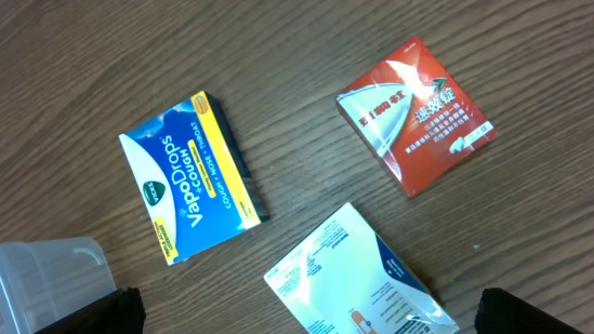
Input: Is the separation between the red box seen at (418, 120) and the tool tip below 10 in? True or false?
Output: true
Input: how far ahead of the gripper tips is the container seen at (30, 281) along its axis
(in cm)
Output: 10.5 cm
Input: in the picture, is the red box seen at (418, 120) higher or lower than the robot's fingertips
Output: higher
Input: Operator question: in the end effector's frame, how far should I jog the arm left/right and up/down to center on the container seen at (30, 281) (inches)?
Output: left by 7.1 in / down by 3.3 in
